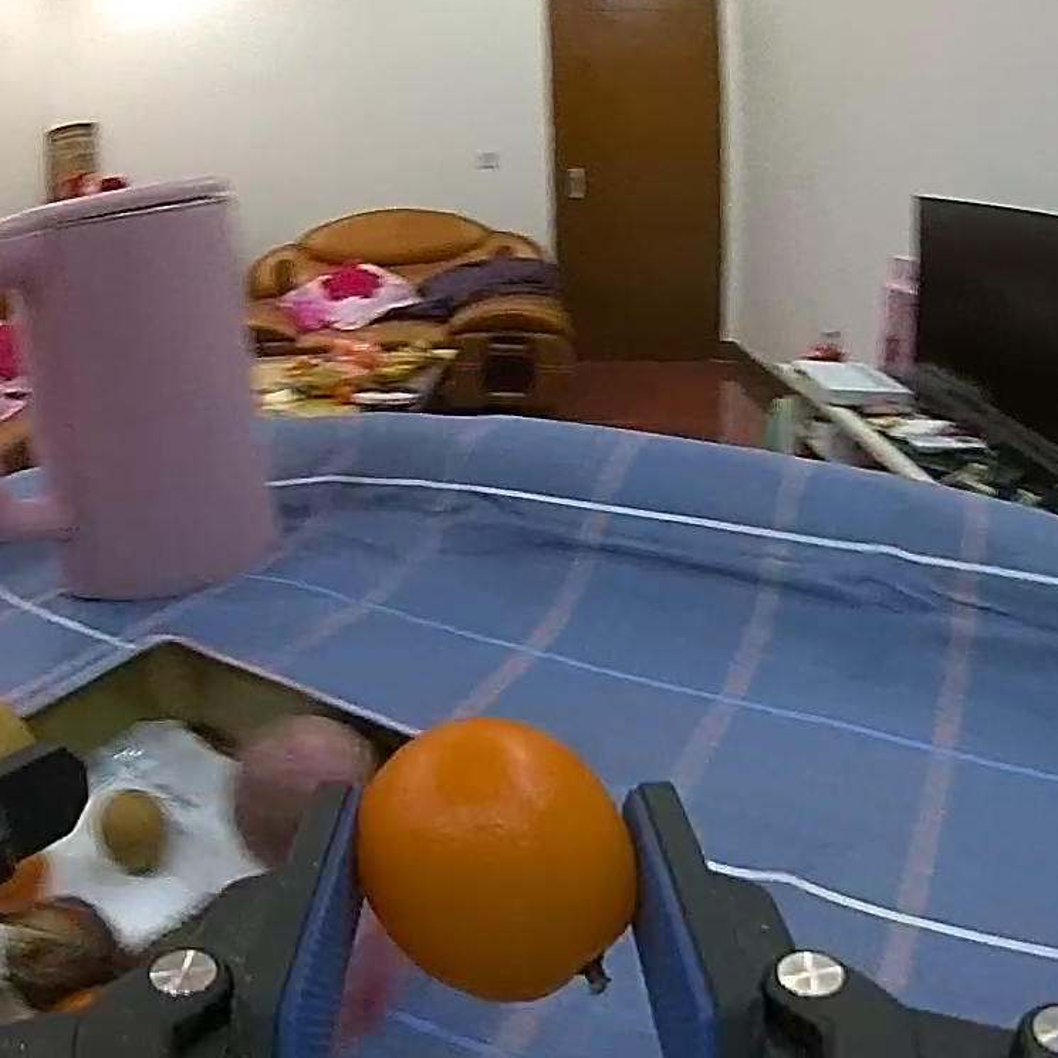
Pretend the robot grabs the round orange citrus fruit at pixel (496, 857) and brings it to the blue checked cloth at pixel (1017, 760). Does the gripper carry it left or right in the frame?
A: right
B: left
A

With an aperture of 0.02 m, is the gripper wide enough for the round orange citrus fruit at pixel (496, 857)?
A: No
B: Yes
A

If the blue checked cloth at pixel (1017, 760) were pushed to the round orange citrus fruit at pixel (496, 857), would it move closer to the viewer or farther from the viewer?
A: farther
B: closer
B

